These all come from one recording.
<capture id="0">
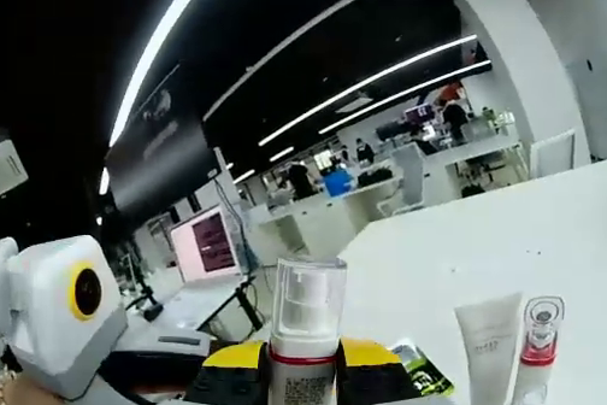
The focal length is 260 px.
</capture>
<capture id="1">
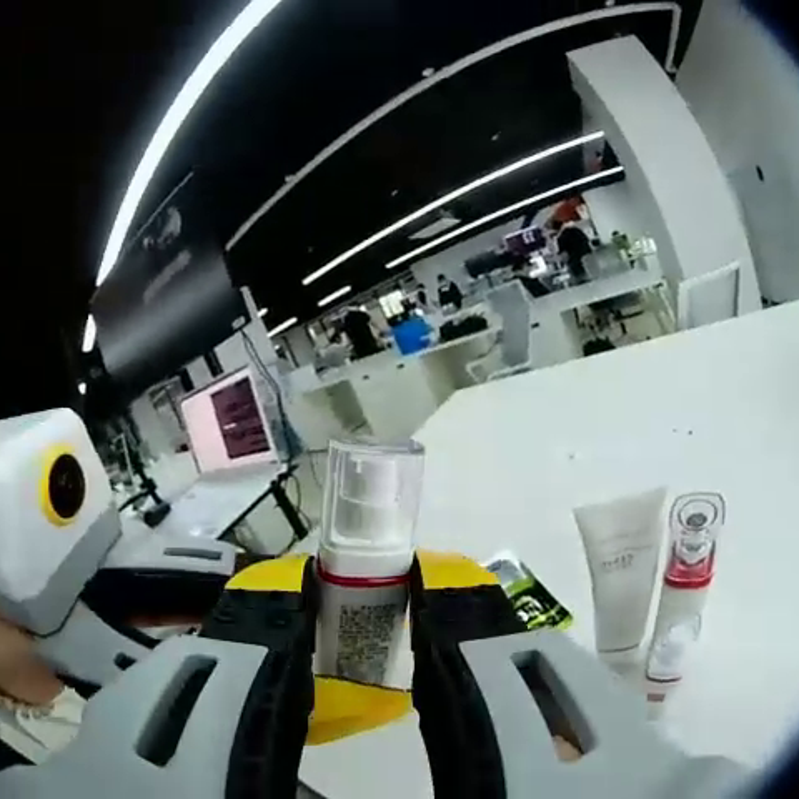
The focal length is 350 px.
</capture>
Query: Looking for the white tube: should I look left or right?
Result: right
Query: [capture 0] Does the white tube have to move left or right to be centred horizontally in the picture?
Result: left
